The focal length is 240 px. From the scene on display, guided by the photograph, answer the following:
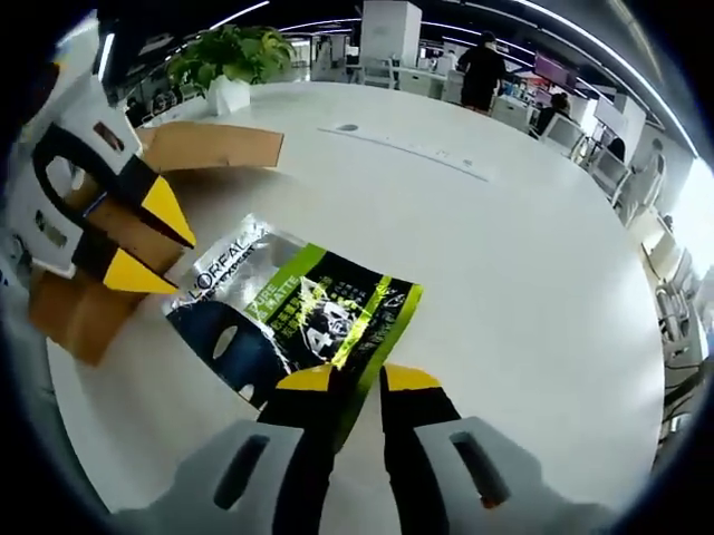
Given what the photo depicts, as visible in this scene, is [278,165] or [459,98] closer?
[278,165]

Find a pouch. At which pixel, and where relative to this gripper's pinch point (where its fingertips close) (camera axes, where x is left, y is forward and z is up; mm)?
(300, 305), offset (48, 19, 28)

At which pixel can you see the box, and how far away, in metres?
(213, 144), 0.146 metres

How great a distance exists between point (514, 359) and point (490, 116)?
283.8cm

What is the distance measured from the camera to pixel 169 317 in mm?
131

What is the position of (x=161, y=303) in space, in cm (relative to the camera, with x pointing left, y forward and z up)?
(15.7, 13.7, -3.2)

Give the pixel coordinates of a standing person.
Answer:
(482, 67)

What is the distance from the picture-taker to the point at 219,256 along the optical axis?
17.0 centimetres

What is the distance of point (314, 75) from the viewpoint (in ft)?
12.55

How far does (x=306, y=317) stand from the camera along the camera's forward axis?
0.14 m

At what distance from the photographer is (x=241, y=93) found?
0.49m

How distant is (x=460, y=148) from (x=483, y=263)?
268 mm

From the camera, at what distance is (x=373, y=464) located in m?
0.09

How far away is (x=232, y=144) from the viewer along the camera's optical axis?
0.539 feet

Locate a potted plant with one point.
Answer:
(234, 50)

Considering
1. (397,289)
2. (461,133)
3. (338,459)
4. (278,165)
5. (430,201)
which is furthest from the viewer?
(461,133)

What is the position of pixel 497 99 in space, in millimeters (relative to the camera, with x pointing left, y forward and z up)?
(-1519, 1756, 1790)

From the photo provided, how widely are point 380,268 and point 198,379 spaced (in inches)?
5.87

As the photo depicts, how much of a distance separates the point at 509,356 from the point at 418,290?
0.268 ft

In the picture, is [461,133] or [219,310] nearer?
[219,310]

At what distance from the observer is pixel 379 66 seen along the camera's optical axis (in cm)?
219.5
